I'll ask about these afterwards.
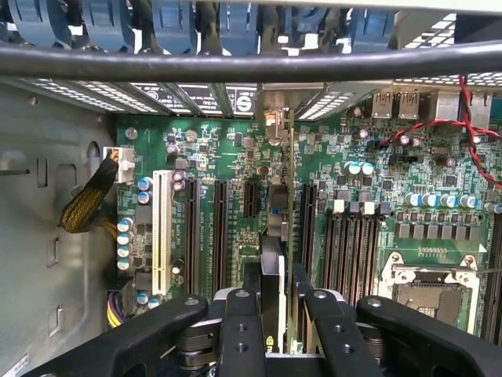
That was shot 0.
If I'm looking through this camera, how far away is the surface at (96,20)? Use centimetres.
The surface at (96,20) sits about 9.2cm away.
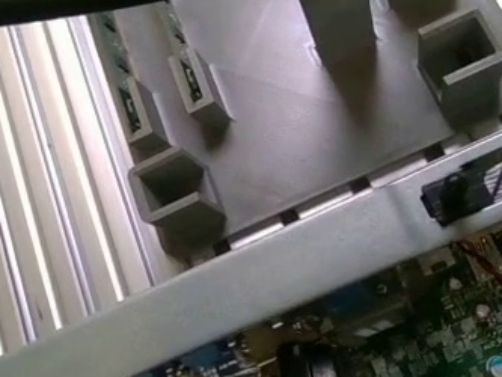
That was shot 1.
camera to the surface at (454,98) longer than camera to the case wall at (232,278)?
yes
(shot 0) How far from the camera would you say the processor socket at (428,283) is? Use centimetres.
The processor socket at (428,283) sits about 22.8cm away.
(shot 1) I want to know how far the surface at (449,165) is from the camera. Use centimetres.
Depth: 12.2cm.
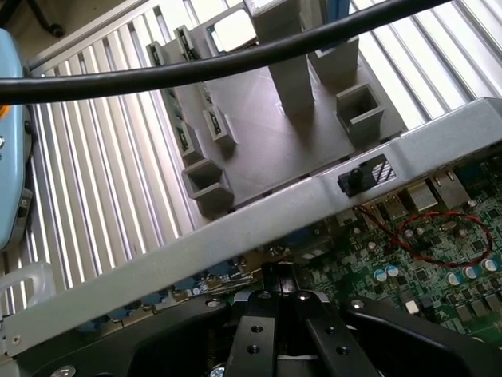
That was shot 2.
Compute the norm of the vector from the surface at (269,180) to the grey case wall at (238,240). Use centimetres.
Close to 18.6cm.
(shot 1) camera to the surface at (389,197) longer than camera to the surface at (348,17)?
no
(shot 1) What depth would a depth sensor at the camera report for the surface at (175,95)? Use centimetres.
Maybe 34.0cm.
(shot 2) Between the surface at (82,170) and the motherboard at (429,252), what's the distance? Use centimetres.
Roughly 37.5cm.
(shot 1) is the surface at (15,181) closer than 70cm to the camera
yes
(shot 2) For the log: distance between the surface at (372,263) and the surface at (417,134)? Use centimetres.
16.0cm
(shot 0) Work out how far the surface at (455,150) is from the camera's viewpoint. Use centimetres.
Around 22.1cm.
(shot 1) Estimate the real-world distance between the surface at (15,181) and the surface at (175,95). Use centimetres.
Looks like 11.5cm.
